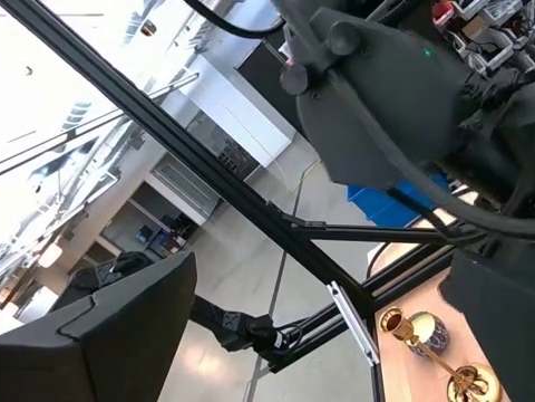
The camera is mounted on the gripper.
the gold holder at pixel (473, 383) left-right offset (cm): 21.4 to the right
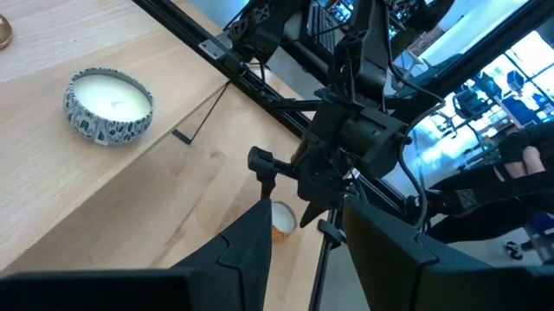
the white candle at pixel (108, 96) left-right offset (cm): 14.9 to the left
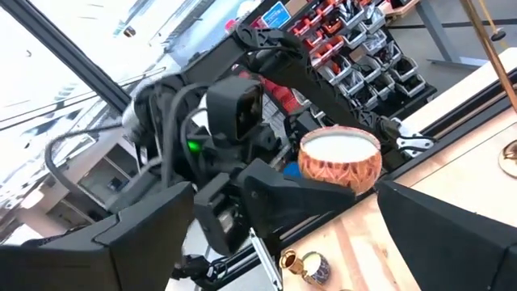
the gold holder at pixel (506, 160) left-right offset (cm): 25.9 to the right
